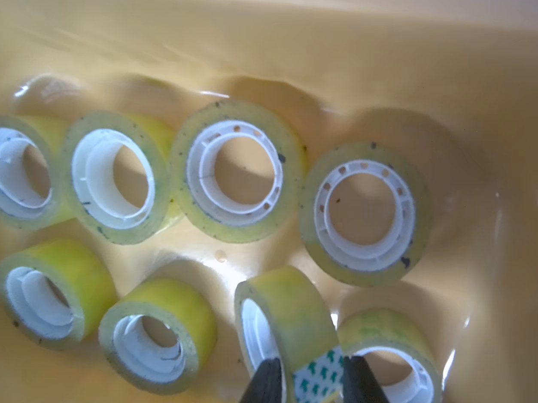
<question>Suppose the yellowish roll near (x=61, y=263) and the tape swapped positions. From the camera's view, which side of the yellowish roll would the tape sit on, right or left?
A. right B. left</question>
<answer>B. left</answer>
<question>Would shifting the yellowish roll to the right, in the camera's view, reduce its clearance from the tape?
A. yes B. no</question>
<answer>A. yes</answer>
